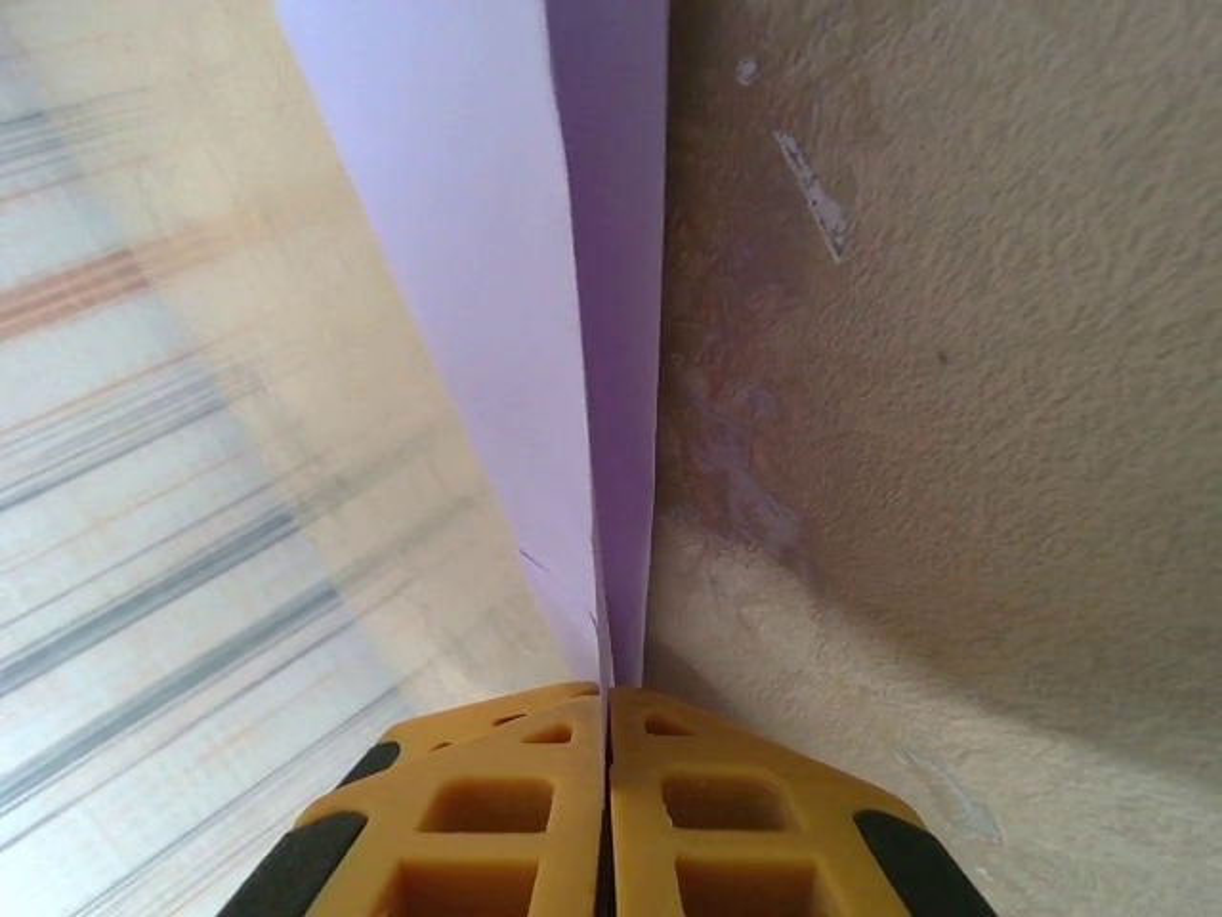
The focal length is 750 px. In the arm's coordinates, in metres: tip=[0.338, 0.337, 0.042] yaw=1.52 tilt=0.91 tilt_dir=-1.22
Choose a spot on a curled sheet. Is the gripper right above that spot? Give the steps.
Curled sheet: pixel (499, 128)
Spot straight below the gripper: (766, 601)
Error right in the image ≈ -0.049 m
Error up in the image ≈ 0.053 m
Image right, in the arm's axes = (cos(yaw), sin(yaw)) = (cos(1.52), sin(1.52)) = (0.051, 0.999)
Image up, in the arm's axes = (-sin(yaw), cos(yaw)) = (-0.999, 0.051)
Move = error right × image right + error up × image up = -0.049 × (0.051, 0.999) + 0.053 × (-0.999, 0.051) = (-0.055, -0.046) m
Goal = tip + move = (0.338, 0.337) + (-0.055, -0.046) = (0.283, 0.291) m
Distance to move = √((-0.055)² + (-0.046)²) = 0.072 m
Lined up (within 0.02 m)? 0.072 ≥ 0.02, so no
